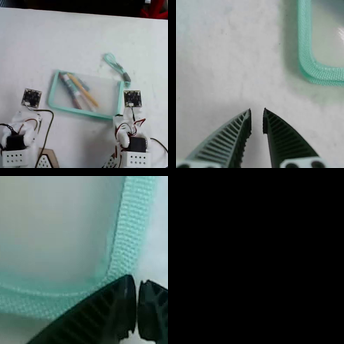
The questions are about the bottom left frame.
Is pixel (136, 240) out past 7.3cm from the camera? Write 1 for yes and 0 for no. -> 1
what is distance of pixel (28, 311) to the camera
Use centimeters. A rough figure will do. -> It's about 15cm away.
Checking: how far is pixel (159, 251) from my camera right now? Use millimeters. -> 159mm.
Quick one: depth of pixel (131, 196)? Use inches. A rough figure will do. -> About 6in from the camera.
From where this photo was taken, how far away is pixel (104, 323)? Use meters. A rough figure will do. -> 0.12m.
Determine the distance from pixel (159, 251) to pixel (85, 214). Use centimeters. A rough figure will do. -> Somewhere around 3cm.
